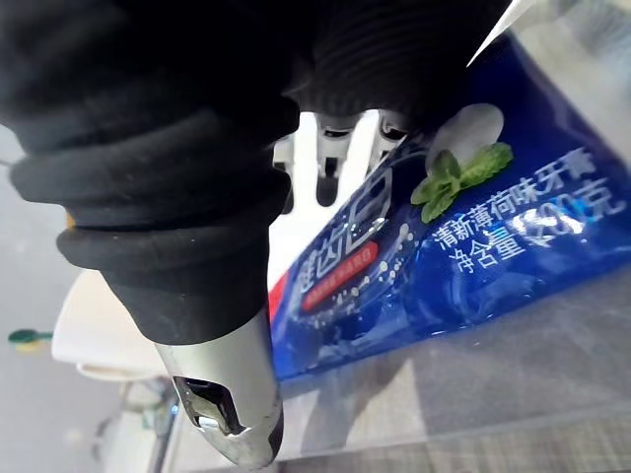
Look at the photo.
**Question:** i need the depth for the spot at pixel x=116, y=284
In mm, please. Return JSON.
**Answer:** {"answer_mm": 63}

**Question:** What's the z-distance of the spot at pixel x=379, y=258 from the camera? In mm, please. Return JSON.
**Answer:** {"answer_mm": 108}

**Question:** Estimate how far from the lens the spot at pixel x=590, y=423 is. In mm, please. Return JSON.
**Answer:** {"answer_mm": 77}

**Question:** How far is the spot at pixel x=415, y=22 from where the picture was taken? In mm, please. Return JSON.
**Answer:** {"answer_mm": 64}

